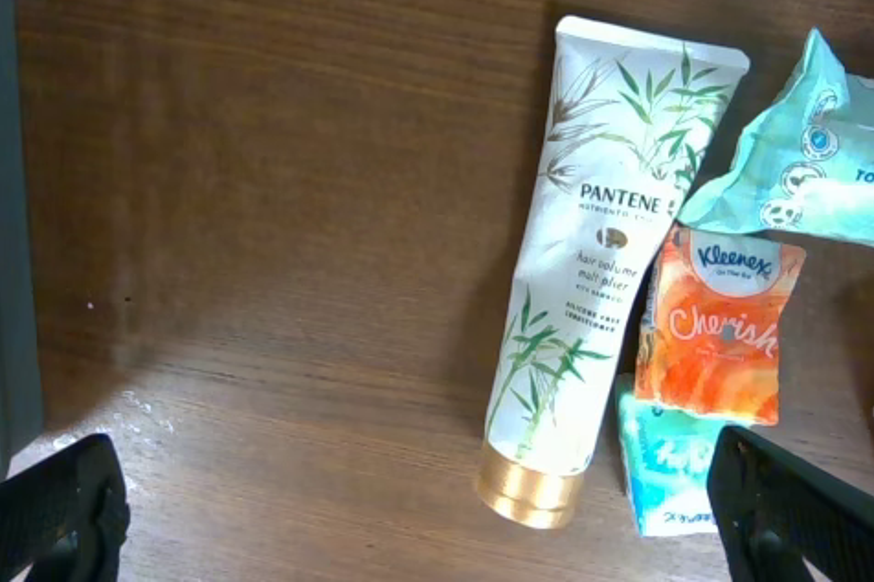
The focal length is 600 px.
If rows were numbered upward starting from the bottom edge, which of the orange tissue pack or the thin green packet at (x=869, y=162) would be in a higher-numbered row?
[1] the thin green packet
[2] the orange tissue pack
[1]
Is the pixel column number of the Pantene tube lower than that of the image's centre column?
[1] yes
[2] no
[2]
Imagine a barrier running down the left edge of the frame. Which would be nearer to it sideways, the orange tissue pack or the thin green packet at (x=869, y=162)?
[1] the orange tissue pack
[2] the thin green packet
[1]
After mirroring the image left-to-right, which would appear higher, the Pantene tube or the orange tissue pack?
[1] the Pantene tube
[2] the orange tissue pack
[1]
Facing the camera, which way do I nudge the thin green packet at (x=869, y=162) so it gets nearer the Pantene tube, my left or right?
[1] left
[2] right
[2]
